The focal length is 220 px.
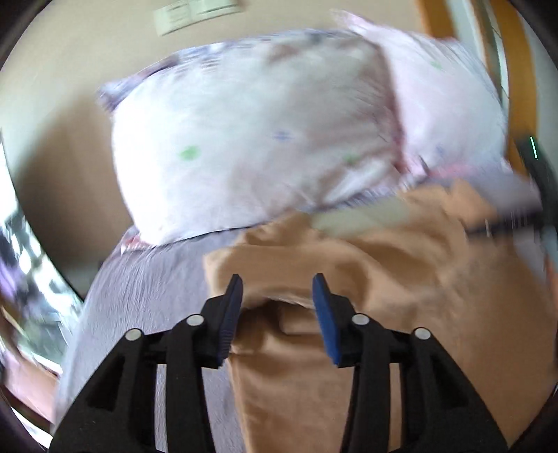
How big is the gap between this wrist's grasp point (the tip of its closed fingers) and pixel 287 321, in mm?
75

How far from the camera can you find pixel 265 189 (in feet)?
0.966

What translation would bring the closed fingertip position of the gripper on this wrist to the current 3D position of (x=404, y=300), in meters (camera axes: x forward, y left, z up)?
(0.053, -0.130, -0.039)

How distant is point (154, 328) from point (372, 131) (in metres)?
0.426

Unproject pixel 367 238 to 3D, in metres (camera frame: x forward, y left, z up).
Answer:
(0.270, -0.119, -0.014)

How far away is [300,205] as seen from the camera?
320mm

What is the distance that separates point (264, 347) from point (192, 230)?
0.215 m

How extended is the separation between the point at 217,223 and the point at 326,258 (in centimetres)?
17.4

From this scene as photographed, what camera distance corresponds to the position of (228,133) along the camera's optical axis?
0.263m

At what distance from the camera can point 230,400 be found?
14.0 centimetres

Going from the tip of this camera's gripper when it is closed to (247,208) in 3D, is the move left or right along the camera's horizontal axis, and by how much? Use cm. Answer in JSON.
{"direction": "left", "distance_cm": 4.4}

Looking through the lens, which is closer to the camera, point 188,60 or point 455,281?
point 455,281

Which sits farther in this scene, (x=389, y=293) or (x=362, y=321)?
(x=389, y=293)

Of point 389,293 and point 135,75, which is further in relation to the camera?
point 135,75

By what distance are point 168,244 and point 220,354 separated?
1.058ft

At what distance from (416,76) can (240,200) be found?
0.408m

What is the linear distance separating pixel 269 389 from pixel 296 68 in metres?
0.382

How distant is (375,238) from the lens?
0.873ft

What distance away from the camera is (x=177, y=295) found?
10.04 inches

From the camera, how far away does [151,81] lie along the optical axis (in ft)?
0.859

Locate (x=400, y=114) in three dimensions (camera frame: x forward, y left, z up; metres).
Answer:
(0.324, -0.237, 0.222)

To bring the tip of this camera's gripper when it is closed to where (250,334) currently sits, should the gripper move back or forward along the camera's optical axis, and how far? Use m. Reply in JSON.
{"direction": "forward", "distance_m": 0.050}

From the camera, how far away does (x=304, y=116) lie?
265 millimetres

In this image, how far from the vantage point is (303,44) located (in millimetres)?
243

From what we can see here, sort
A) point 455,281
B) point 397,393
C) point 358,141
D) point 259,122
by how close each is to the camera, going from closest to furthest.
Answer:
1. point 397,393
2. point 455,281
3. point 259,122
4. point 358,141

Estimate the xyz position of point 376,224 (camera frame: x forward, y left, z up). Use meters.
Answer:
(0.294, -0.145, 0.005)

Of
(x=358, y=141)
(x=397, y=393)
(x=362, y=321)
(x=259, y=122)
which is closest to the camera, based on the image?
(x=362, y=321)
